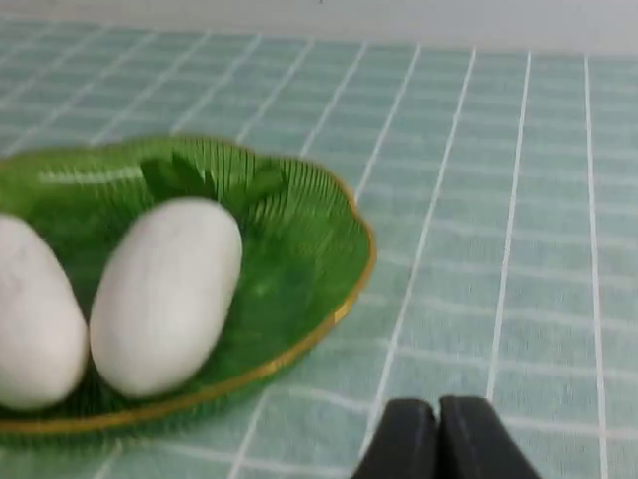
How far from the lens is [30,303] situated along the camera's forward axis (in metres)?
0.387

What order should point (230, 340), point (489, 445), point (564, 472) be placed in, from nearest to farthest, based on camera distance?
1. point (489, 445)
2. point (564, 472)
3. point (230, 340)

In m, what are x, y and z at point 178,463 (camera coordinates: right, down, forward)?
(-0.055, 0.089, 0.364)

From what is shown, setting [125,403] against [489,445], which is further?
[125,403]

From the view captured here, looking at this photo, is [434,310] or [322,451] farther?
[434,310]

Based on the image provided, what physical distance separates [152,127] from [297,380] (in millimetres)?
310

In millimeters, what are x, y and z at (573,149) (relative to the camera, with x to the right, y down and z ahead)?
(174, -62, 598)

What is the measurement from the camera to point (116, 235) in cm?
51.7

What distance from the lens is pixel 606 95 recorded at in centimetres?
67.5

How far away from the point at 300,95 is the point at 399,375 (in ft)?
1.125

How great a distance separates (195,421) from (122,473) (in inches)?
1.41

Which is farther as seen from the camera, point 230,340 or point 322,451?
point 230,340

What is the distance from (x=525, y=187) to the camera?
55.3cm

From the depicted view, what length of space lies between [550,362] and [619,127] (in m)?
0.278

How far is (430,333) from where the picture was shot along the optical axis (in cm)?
43.0

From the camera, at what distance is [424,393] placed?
0.393m

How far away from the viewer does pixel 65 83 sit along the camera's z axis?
2.401 ft

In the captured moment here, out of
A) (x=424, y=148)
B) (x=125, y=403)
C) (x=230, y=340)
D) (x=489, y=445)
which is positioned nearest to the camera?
(x=489, y=445)

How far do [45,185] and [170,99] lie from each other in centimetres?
19.9

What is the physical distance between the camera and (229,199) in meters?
0.512

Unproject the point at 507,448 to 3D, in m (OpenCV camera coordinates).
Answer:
(0.021, 0.023, 0.098)

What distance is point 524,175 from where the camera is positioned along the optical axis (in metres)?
0.567

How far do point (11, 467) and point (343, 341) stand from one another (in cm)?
15.0
